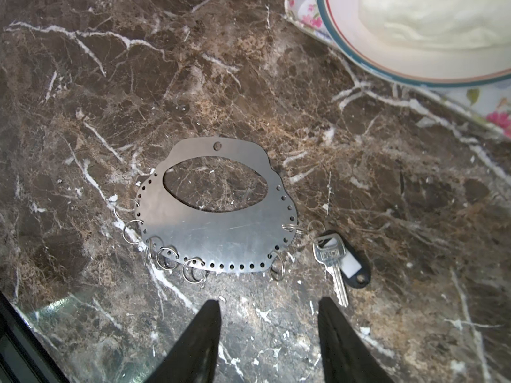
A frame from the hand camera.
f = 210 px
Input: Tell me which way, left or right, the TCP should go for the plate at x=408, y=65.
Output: right
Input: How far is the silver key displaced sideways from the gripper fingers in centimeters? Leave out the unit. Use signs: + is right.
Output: 4.9
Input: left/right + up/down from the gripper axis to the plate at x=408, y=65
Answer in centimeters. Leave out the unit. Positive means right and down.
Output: [10.0, -9.4]
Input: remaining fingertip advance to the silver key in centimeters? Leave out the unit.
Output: 7.2
